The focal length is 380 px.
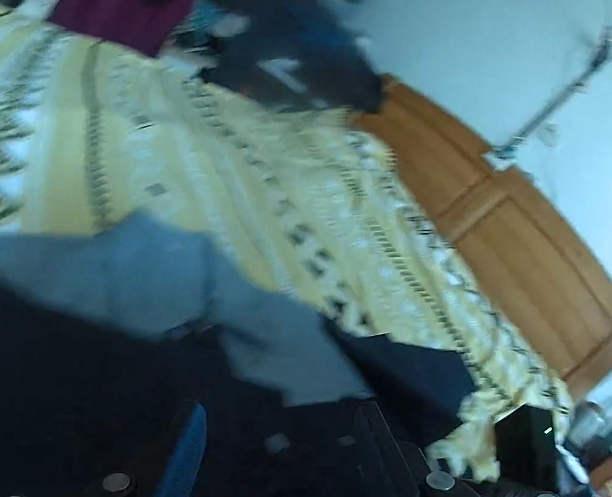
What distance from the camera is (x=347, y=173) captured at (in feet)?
3.313

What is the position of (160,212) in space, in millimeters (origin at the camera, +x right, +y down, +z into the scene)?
(-167, -48, 419)

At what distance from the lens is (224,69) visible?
1.126 meters

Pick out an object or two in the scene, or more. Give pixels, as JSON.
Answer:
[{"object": "yellow bedspread", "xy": [14, 111]}, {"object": "wooden board", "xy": [519, 232]}]

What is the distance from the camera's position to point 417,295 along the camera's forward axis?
78.2 centimetres

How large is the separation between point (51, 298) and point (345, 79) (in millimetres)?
1349

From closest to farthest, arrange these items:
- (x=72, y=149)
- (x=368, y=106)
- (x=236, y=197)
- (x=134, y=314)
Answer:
1. (x=134, y=314)
2. (x=72, y=149)
3. (x=236, y=197)
4. (x=368, y=106)

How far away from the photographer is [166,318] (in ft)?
0.966

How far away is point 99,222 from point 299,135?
0.821 meters

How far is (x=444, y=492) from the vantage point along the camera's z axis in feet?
0.215

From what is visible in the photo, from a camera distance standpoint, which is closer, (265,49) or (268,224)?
(268,224)

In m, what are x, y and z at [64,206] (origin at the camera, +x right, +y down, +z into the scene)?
(-0.229, -0.052, 0.311)

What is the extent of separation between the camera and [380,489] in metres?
0.078

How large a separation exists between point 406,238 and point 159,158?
2.020 feet

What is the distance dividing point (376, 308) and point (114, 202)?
445 mm

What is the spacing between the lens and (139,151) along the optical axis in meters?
0.489

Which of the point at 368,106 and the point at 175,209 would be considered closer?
the point at 175,209

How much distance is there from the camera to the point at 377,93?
1.443 meters
